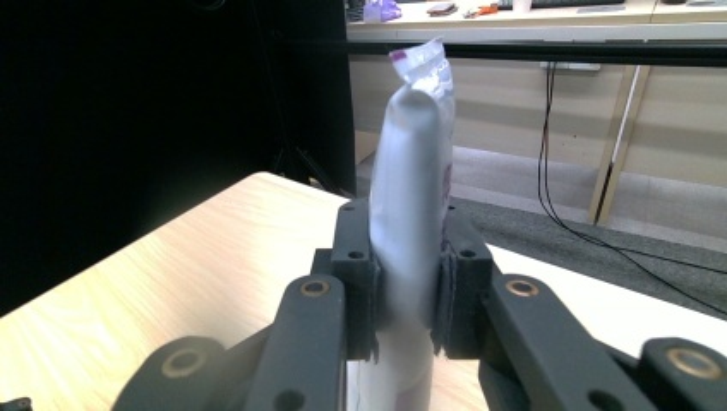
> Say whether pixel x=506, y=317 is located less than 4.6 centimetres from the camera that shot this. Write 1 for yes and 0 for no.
0
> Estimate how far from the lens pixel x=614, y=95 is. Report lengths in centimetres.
Close to 120.4 centimetres.
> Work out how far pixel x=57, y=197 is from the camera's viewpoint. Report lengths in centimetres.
109.6 centimetres or so.
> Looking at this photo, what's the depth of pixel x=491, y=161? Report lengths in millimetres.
1826 millimetres.
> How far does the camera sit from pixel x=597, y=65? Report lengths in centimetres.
It's about 118.7 centimetres away.
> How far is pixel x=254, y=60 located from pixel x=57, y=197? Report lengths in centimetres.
80.9 centimetres
